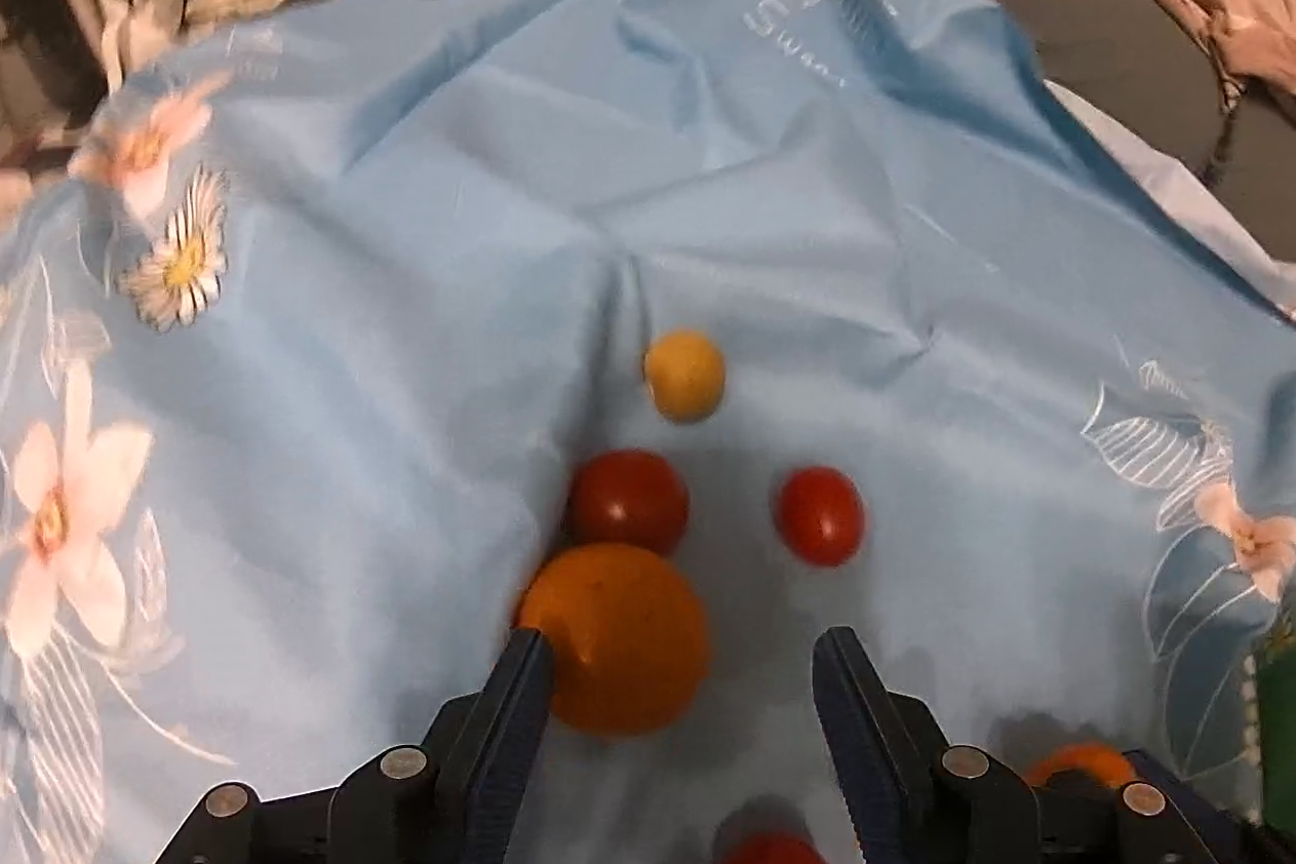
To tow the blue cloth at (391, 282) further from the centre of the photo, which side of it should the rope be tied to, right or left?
left

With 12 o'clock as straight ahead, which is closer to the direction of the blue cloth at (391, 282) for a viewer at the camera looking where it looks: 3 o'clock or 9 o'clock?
9 o'clock

